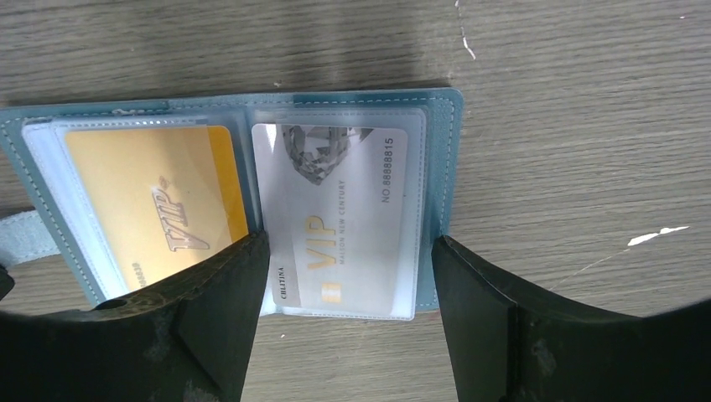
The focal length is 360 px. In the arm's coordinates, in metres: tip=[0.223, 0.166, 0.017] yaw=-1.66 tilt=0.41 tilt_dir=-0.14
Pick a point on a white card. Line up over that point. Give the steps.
White card: pixel (329, 167)
Spot straight below the gripper: (350, 243)
Gap right in the picture ≈ -0.007 m
Gap up in the picture ≈ 0.035 m
Picture right, in the arm's axes = (cos(yaw), sin(yaw)) = (cos(-1.66), sin(-1.66)) = (-0.089, -0.996)
Picture up, in the arm's axes = (-sin(yaw), cos(yaw)) = (0.996, -0.089)
Move = gap right * picture right + gap up * picture up = -0.007 * (-0.089, -0.996) + 0.035 * (0.996, -0.089) = (0.035, 0.004) m
Goal = tip + move = (0.223, 0.166) + (0.035, 0.004) = (0.258, 0.170) m
Distance to move = sqrt(0.035^2 + 0.004^2) = 0.035 m
Lined up to begin with (within 0.02 m)? 0.035 >= 0.02, so no
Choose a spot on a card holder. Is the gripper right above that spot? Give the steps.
Card holder: pixel (344, 121)
Spot straight below the gripper: (350, 243)
Gap right in the picture ≈ -0.003 m
Gap up in the picture ≈ 0.052 m
Picture right, in the arm's axes = (cos(yaw), sin(yaw)) = (cos(-1.66), sin(-1.66)) = (-0.089, -0.996)
Picture up, in the arm's axes = (-sin(yaw), cos(yaw)) = (0.996, -0.089)
Move = gap right * picture right + gap up * picture up = -0.003 * (-0.089, -0.996) + 0.052 * (0.996, -0.089) = (0.052, -0.002) m
Goal = tip + move = (0.223, 0.166) + (0.052, -0.002) = (0.275, 0.164) m
Distance to move = sqrt(0.052^2 + (-0.002)^2) = 0.052 m
Lined up (within 0.02 m)? 0.052 >= 0.02, so no
